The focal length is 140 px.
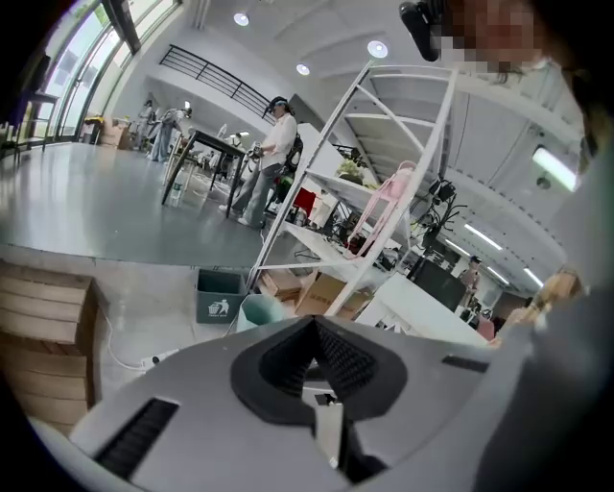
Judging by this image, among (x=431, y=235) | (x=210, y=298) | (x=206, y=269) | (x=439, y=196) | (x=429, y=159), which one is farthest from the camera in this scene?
(x=431, y=235)

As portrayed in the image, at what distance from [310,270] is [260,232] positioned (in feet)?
2.415

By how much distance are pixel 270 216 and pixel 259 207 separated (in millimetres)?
991

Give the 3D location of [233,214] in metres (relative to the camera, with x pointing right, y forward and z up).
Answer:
(-0.945, 1.678, 0.380)

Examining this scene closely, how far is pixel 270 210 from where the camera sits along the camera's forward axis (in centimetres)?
293.5

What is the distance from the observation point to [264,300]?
2.569 feet

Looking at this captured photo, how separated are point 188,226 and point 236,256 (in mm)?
471

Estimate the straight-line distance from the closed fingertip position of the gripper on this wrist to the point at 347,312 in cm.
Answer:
95.4

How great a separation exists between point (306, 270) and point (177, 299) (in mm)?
1071

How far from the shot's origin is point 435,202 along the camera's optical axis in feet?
3.432

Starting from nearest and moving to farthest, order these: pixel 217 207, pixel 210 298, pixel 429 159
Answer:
pixel 429 159 < pixel 210 298 < pixel 217 207

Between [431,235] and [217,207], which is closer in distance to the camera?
[431,235]

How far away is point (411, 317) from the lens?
277mm

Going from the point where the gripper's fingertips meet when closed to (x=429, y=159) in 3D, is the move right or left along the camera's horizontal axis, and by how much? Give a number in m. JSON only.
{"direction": "right", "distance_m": 0.451}

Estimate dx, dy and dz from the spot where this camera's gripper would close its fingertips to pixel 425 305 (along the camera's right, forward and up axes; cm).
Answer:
(42.0, 31.8, -16.8)

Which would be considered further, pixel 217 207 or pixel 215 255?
pixel 217 207

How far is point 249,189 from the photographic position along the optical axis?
1.581 m

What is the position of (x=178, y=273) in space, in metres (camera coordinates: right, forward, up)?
(-0.677, 0.598, -0.147)

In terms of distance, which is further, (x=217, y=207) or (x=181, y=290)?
(x=217, y=207)

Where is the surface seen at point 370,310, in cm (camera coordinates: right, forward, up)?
(16.3, 34.7, -17.4)

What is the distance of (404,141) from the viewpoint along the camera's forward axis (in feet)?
2.078

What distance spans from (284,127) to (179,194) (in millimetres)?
1293

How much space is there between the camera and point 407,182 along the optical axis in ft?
1.633

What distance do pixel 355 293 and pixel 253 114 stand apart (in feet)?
22.753

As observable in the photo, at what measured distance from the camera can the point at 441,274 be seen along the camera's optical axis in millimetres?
1034

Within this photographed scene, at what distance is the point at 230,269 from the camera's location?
826mm

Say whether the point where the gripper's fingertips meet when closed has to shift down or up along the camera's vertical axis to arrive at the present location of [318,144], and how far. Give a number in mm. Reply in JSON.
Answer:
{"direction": "up", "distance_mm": 638}
